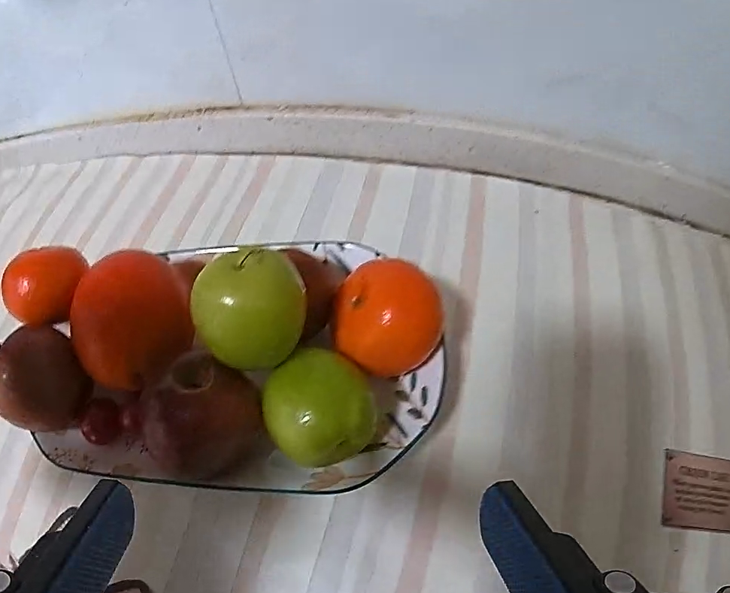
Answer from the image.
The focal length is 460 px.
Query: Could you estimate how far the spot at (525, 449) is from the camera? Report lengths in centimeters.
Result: 24.6
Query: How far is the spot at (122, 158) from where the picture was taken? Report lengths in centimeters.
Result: 42.6
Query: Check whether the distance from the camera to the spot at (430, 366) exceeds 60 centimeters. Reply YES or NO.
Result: NO
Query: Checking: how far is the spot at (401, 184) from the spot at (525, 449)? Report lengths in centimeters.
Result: 22.3
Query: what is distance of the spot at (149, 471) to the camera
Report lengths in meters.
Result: 0.220
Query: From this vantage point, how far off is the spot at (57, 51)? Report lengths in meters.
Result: 0.325
